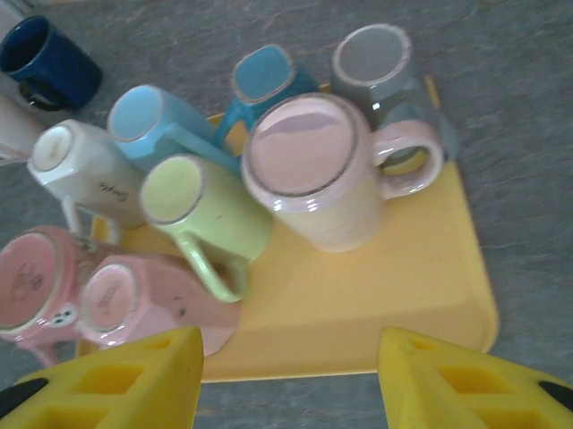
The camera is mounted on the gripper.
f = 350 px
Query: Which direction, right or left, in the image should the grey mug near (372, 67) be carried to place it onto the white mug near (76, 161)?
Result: left
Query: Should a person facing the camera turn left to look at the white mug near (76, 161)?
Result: no
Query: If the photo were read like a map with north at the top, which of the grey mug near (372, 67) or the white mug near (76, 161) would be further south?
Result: the white mug
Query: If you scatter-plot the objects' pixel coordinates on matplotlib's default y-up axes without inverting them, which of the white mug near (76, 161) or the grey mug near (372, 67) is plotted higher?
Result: the white mug
